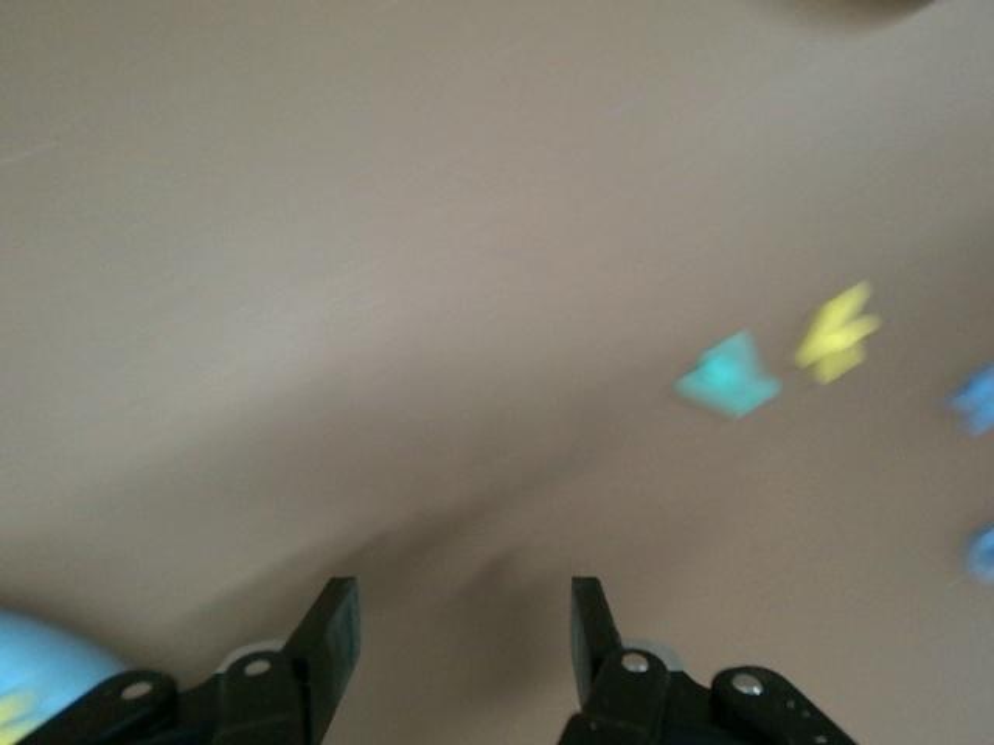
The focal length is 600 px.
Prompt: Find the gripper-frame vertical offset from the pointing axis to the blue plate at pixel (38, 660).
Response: 2.5cm down

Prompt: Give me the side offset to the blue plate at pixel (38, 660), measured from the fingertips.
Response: 13.2cm left

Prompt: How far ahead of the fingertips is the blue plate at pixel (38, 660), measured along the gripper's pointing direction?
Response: approx. 1.6cm

